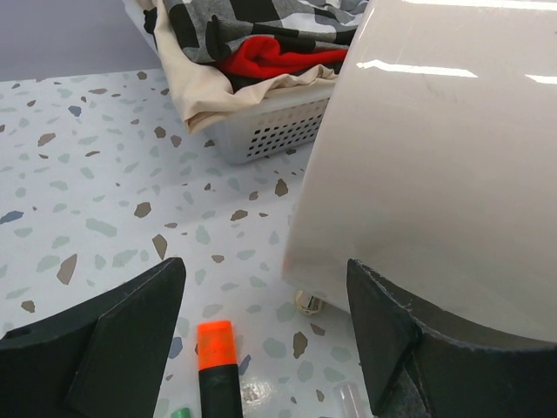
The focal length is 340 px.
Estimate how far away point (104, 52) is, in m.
0.449
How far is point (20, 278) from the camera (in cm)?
26.5
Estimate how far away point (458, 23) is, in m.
0.115
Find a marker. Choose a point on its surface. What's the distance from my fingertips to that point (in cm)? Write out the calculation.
Where the fingertips would meet: at (265, 267), depth ~ 14.8 cm
Marker: at (219, 379), depth ~ 22.8 cm
Forward = object depth - fingertip depth = 22.8 - 14.8 = 8.0 cm
Right of the fingertips ~ -3.5 cm
Down from the fingertips ~ 8.9 cm
Straight-line distance = sqrt(forward**2 + right**2 + down**2) = sqrt(8.0**2 + (-3.5)**2 + 8.9**2) = 12.5 cm
